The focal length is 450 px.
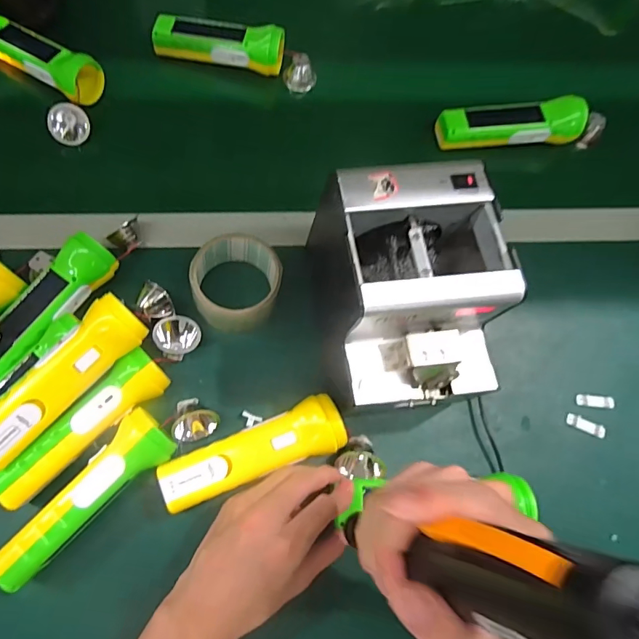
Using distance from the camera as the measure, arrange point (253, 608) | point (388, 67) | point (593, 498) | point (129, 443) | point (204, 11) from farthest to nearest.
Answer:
point (388, 67) > point (204, 11) > point (593, 498) > point (129, 443) > point (253, 608)

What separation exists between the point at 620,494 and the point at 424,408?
0.193 meters

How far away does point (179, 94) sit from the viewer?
589 mm

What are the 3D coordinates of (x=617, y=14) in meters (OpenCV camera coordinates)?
(0.499, -0.526, 0.865)

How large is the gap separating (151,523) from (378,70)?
3.183ft

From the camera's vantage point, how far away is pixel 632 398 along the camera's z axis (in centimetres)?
50.7

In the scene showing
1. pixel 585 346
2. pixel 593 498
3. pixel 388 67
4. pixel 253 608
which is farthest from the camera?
pixel 388 67

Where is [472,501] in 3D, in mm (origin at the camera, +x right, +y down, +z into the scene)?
(66, 82, 214)

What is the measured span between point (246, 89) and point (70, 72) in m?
0.223

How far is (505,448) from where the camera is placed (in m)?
0.458

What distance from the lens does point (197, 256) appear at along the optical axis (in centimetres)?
41.1

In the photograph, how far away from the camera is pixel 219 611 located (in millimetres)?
309

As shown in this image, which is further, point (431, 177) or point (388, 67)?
point (388, 67)

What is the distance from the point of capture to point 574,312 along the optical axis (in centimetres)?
52.9

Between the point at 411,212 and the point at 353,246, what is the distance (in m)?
0.065

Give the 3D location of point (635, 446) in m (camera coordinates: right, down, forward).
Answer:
(0.299, 0.124, 0.487)

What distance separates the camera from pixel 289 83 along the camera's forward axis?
1.927ft

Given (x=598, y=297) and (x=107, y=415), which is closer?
(x=107, y=415)

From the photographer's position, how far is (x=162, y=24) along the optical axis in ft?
1.768

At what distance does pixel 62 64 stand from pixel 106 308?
340 mm

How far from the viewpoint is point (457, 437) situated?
454 millimetres

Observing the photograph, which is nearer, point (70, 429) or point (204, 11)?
point (70, 429)

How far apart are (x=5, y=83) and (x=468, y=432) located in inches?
32.14
